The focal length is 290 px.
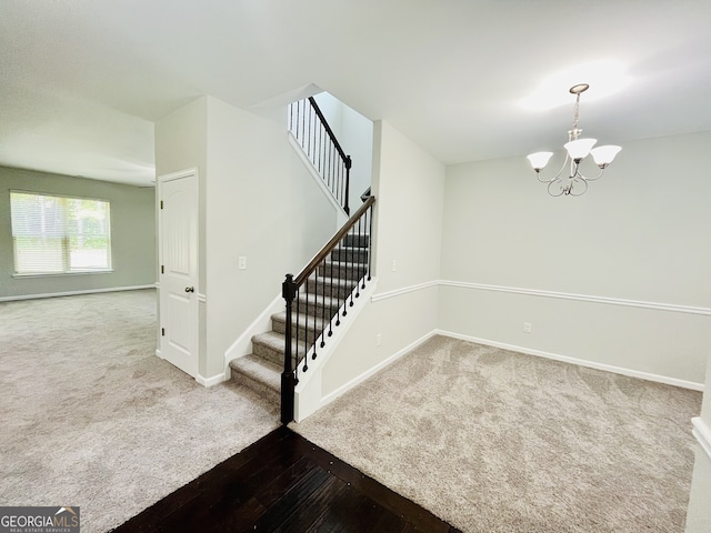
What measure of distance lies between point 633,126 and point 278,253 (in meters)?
3.74

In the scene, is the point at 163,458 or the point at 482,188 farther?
the point at 482,188

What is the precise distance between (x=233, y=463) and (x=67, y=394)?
6.14 ft

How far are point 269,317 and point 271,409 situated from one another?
104cm

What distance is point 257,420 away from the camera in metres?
2.18

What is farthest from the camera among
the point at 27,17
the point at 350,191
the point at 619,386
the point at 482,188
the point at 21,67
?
the point at 350,191

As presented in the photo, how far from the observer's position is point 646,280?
121 inches

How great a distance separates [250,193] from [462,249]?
9.79 ft

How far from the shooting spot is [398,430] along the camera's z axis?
2.12 meters

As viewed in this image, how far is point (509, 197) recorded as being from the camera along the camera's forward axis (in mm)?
3801

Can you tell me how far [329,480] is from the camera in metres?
1.68

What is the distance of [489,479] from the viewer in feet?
5.59

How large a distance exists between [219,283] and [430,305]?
284 centimetres

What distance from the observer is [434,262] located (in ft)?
13.8

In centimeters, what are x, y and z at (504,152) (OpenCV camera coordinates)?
(189, -144, 361)

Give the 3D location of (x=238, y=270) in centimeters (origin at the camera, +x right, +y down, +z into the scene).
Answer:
(-115, 4, 280)

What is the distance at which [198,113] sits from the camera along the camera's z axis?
8.32 ft

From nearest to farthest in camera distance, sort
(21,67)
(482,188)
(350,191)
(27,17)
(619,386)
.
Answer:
1. (27,17)
2. (21,67)
3. (619,386)
4. (482,188)
5. (350,191)

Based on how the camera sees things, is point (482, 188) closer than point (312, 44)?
No

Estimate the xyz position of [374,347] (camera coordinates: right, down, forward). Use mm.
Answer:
(203, 841, 2984)

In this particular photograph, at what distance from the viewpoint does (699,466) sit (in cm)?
88

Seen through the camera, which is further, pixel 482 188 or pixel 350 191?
pixel 350 191

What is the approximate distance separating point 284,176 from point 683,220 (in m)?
4.14
